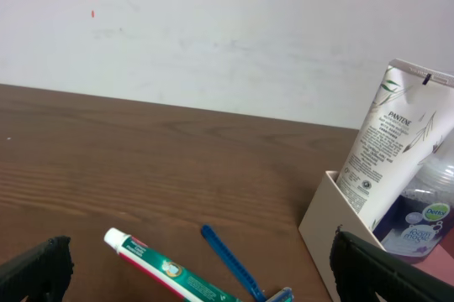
> Moving forward 50 millimeters along where it's aimed, does the hand stay short of the small toothpaste tube located at (189, 286)? (yes/no)
Yes.
> Side offset from my fingertips to the small toothpaste tube located at (189, 286) (millimeters)? Reply in plain English.
Best guess: 6 millimeters left.
> In the wrist cam view, is the small toothpaste tube located at (189, 286) up or down from where the gripper points, and by how much (millimeters)? Reply in plain English.
Target offset 147 millimeters down.
